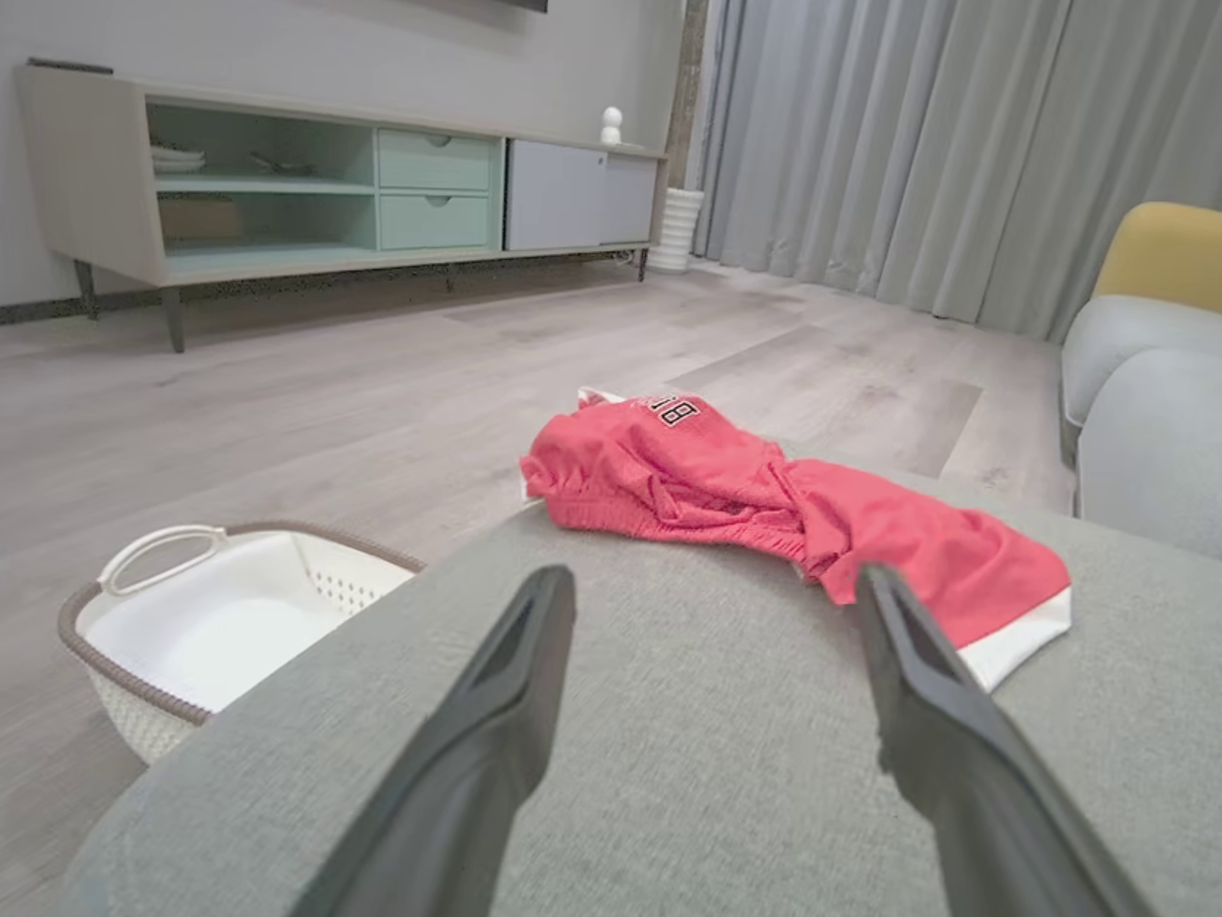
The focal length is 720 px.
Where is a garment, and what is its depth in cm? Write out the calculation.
Pixel: (641, 466)
Endpoints: (544, 428), (1067, 628)
Apparent span = √((1067 - 544)² + (628 - 428)²) = 560 px
Actual span ≈ 28.0 cm
Distance = focal length × actual span / apparent span = 720 × 28.0 / 560 = 36.0 cm
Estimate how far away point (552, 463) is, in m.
0.387
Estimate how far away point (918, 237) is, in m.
3.498
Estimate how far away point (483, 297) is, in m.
2.327
